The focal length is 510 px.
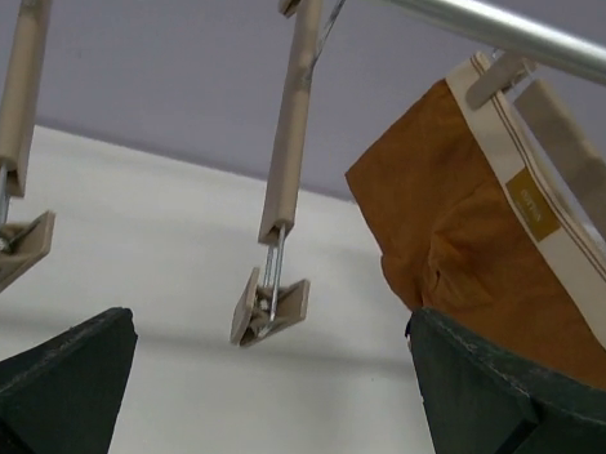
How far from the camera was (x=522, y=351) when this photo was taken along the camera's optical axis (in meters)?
0.41

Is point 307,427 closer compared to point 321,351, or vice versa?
point 307,427

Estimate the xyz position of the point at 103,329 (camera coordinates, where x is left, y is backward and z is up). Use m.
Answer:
(0.050, -0.124, -0.026)

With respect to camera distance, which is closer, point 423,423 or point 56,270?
point 56,270

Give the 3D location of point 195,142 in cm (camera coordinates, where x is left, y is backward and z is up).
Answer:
(15.0, -70.6, 11.7)

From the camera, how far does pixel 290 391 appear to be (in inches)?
23.02

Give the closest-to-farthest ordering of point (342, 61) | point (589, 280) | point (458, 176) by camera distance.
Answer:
point (589, 280) → point (458, 176) → point (342, 61)

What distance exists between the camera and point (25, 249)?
196 mm

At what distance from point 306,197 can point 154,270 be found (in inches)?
10.36

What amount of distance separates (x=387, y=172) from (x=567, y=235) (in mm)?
198

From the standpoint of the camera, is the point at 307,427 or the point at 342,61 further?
the point at 342,61

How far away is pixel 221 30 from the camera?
57.8 centimetres

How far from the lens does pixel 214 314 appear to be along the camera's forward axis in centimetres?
60.7

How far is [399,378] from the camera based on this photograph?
0.65 meters

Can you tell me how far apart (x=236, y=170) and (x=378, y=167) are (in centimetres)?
27.6

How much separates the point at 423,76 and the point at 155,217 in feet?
1.24

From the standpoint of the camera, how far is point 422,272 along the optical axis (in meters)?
0.51

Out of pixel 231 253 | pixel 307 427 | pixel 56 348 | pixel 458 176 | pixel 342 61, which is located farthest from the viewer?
pixel 231 253

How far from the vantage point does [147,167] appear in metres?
0.70

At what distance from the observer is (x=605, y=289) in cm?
35.3

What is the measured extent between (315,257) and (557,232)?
14.76 inches

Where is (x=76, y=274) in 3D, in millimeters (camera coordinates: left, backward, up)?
(262, -573, -54)

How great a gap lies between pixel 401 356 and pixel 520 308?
279 mm
